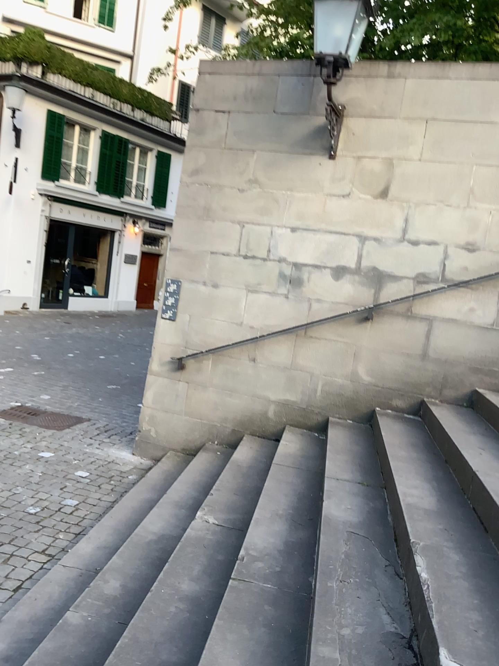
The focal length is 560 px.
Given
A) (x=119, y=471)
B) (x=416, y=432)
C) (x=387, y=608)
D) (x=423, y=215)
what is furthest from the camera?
(x=119, y=471)

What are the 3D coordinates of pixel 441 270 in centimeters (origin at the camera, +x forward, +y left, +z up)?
(411, -143, 41)

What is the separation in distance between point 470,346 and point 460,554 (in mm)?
2315

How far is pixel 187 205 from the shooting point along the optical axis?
4809 millimetres

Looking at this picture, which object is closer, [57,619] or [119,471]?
[57,619]

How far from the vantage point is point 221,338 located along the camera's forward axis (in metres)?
4.70

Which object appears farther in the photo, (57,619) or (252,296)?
(252,296)

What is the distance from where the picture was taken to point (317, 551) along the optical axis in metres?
2.24

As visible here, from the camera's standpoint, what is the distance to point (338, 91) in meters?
4.38

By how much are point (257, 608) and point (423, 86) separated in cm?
373

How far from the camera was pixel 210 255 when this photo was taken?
4730 millimetres

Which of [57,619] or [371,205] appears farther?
[371,205]

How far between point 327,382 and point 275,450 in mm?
735

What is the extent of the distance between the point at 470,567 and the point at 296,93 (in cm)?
370

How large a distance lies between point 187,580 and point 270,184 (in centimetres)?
315

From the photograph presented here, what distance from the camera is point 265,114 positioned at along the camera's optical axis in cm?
455

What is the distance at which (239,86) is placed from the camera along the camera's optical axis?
461cm

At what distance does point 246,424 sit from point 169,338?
1013mm

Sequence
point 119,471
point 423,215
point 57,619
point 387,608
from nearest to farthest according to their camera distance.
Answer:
point 387,608
point 57,619
point 423,215
point 119,471

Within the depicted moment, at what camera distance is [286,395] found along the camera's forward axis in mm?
4539

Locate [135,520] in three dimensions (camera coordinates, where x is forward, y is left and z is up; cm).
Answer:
(339, 69, -119)

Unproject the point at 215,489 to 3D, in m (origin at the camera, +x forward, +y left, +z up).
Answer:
(3.44, 0.20, -1.01)

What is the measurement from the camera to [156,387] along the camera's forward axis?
492cm
